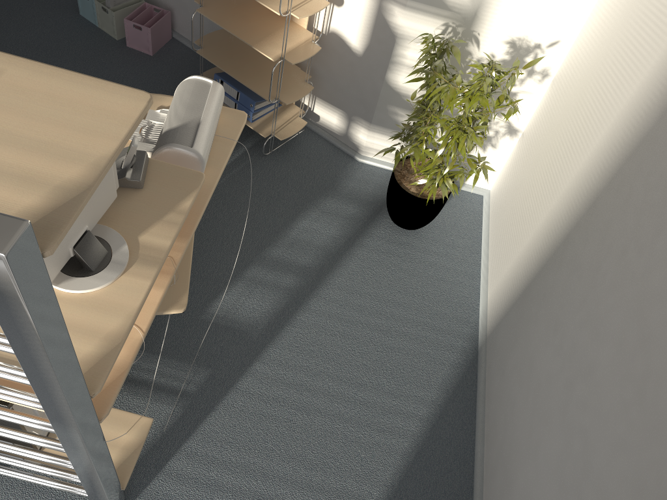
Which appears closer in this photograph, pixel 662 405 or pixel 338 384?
pixel 662 405

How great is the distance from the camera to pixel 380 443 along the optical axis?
7.90 feet

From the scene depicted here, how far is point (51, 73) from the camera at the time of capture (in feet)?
4.09

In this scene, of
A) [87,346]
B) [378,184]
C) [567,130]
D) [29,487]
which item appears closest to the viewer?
[87,346]

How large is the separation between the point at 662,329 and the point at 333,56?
228 cm

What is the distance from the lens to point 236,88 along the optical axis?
324cm

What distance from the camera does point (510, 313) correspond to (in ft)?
8.44

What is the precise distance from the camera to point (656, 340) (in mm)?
1475

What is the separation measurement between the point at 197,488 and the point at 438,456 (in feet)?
3.24

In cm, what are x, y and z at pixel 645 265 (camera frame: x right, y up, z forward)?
(87, -4, 161)

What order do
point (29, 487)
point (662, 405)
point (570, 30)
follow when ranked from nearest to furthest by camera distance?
1. point (662, 405)
2. point (29, 487)
3. point (570, 30)

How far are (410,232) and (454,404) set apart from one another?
99cm

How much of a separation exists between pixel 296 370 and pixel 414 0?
179 cm

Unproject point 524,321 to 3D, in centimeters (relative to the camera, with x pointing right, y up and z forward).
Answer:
(79, -30, 238)

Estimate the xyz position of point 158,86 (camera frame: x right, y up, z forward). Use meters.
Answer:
(-1.07, 1.00, 3.55)

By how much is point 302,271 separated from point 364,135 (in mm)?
963

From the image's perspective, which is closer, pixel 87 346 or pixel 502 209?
pixel 87 346

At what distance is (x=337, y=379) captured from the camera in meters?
2.55

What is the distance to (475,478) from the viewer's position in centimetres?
238

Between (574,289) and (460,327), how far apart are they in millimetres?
893

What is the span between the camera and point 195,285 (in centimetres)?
272

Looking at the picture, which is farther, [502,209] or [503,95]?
[502,209]

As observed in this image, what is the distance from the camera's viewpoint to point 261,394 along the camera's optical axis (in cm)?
245
